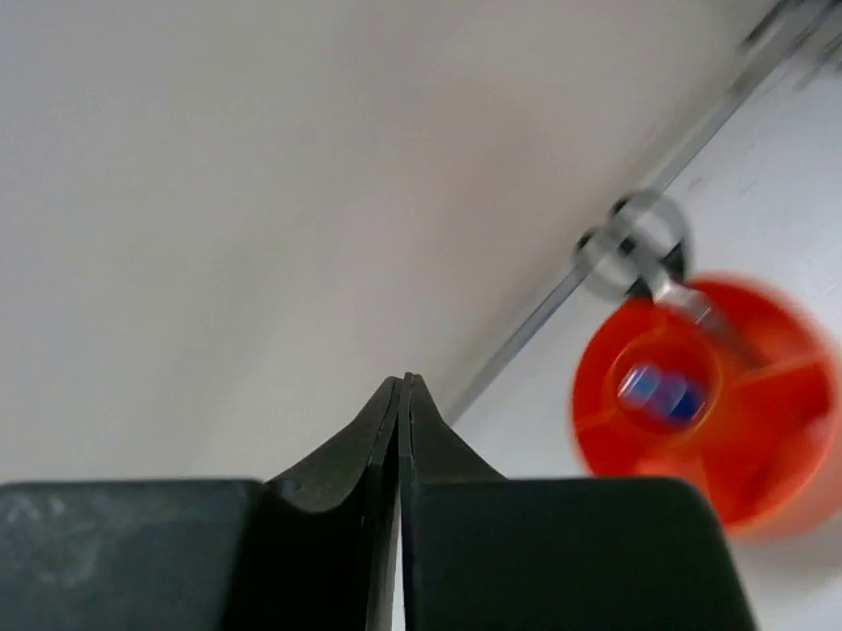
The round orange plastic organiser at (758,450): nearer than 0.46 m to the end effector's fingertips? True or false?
True.

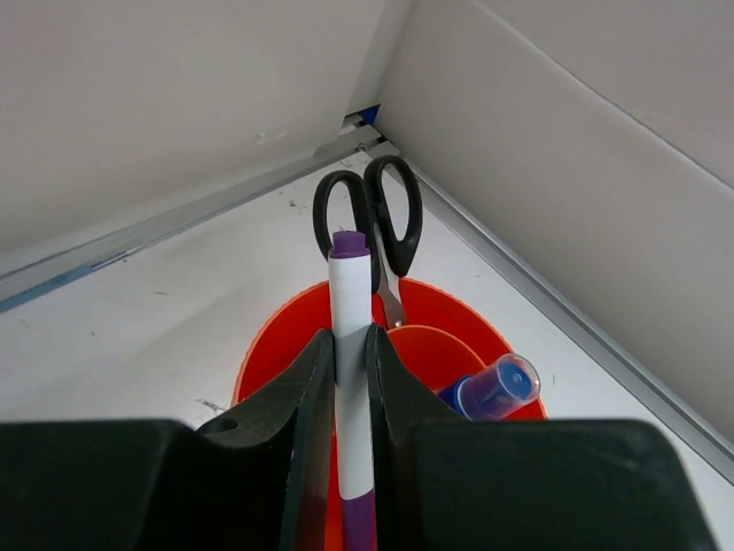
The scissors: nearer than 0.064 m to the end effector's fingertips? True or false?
False.

